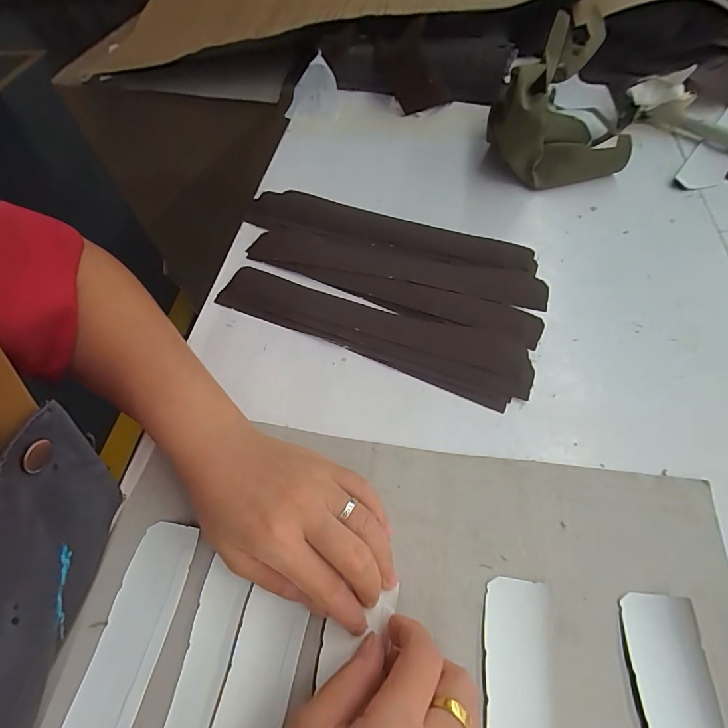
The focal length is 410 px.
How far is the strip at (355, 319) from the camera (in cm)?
34.2
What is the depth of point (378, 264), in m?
0.370
